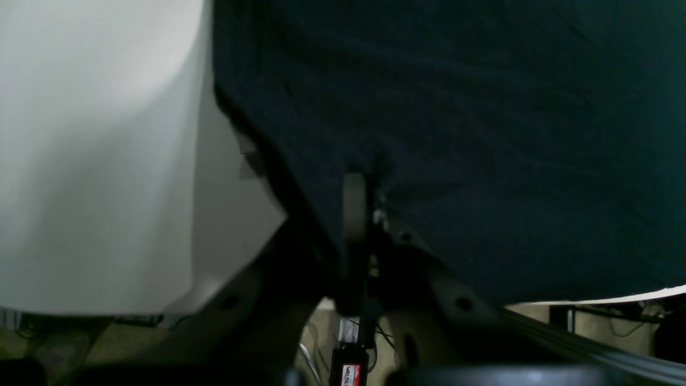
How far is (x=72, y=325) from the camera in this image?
0.651m

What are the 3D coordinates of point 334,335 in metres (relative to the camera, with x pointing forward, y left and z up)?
(0.866, 0.043, -0.415)

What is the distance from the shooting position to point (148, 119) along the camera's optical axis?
142mm

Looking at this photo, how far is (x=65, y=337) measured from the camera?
0.634 m

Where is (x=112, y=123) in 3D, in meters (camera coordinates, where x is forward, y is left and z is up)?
(0.137, 0.112, 0.035)

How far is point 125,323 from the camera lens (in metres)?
0.698

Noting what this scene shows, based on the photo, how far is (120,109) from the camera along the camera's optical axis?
13.8cm

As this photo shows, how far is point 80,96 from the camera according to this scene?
0.132 metres

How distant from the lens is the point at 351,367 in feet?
2.585

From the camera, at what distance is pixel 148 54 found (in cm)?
14.0

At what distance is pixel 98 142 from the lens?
5.35 inches

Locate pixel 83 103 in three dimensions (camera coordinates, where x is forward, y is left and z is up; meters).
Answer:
(0.133, 0.123, 0.043)
